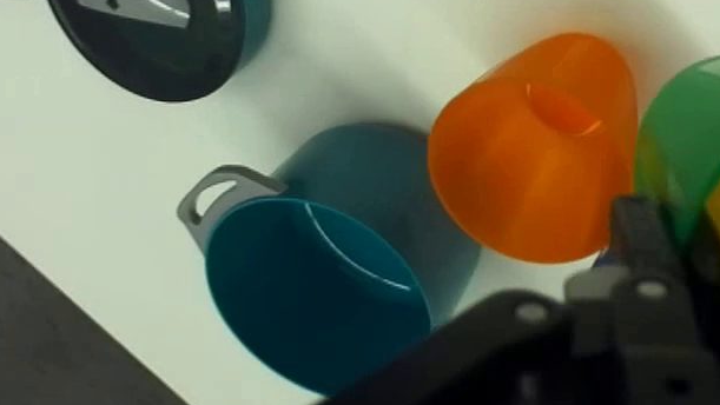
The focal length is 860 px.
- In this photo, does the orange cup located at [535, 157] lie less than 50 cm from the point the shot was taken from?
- Yes.
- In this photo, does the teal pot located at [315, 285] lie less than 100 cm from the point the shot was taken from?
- Yes.
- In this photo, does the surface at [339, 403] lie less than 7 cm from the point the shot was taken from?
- No.
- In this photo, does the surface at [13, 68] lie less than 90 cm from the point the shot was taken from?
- Yes.
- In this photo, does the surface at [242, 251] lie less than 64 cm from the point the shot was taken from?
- Yes.
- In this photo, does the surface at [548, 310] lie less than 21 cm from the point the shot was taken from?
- Yes.
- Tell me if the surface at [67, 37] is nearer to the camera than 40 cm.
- No.
